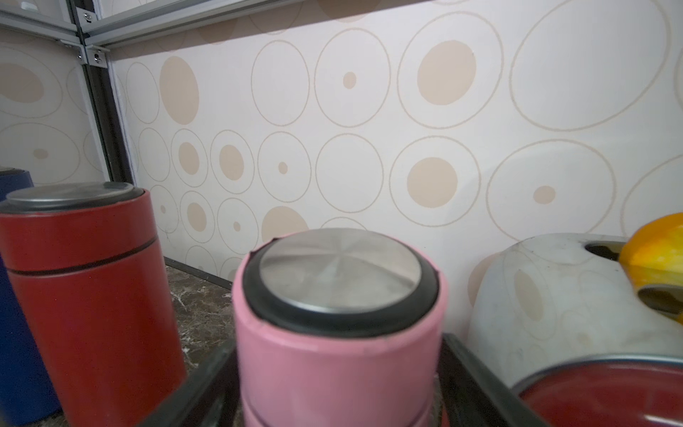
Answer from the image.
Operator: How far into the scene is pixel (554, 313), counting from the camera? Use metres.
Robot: about 0.12 m
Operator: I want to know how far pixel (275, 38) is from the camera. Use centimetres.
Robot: about 33 cm
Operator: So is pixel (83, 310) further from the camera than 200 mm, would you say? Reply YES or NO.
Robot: NO
